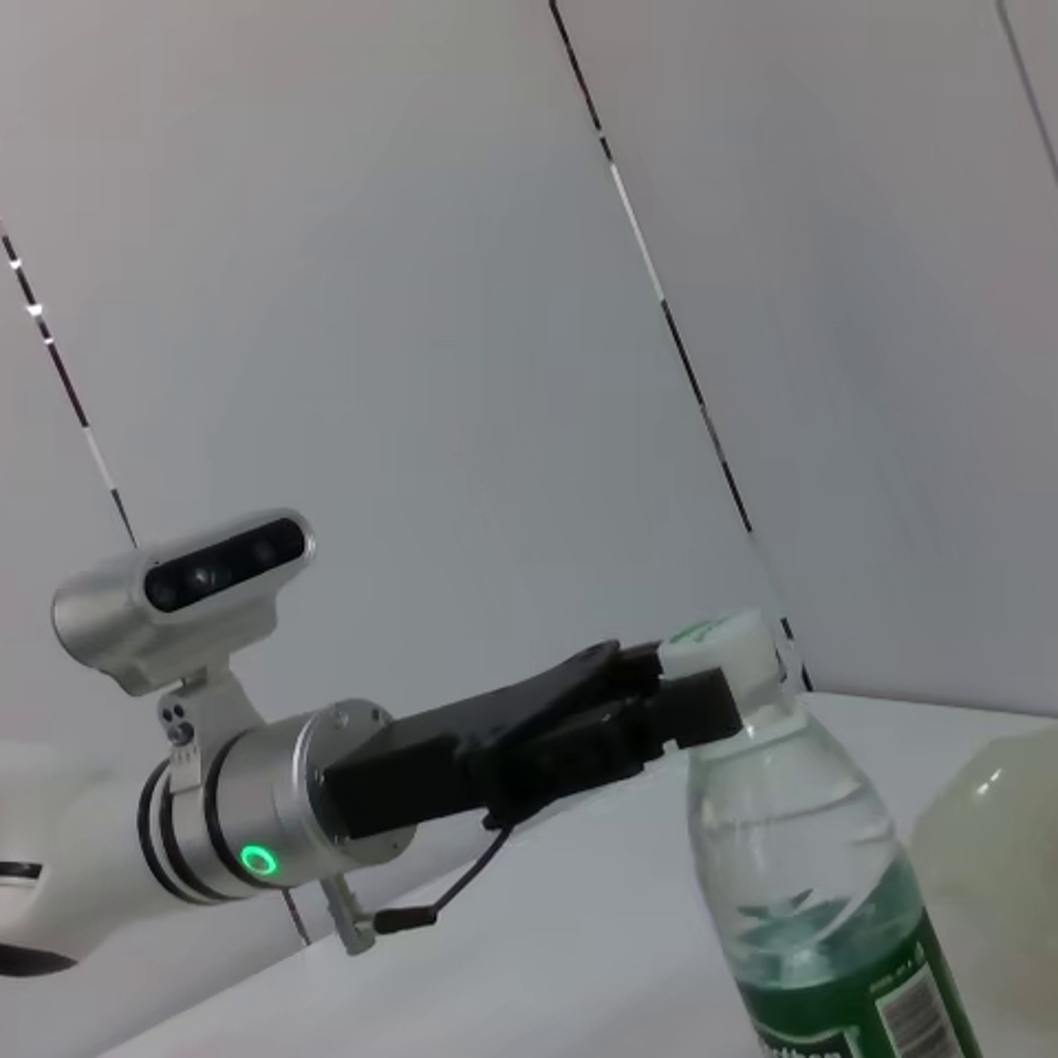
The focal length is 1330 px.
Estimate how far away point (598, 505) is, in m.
0.96
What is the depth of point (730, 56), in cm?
79.7
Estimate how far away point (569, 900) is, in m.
0.78
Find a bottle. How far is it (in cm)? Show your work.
Location: (838, 968)
Opposite edges: (703, 890), (891, 821)
Size in the image = √((891 - 703)² + (890 - 821)²) = 200 px
Physical size ≈ 5.9 cm
Distance from the camera = focal length × physical size / size in the image = 1330 × 5.9 / 200 = 39.2 cm
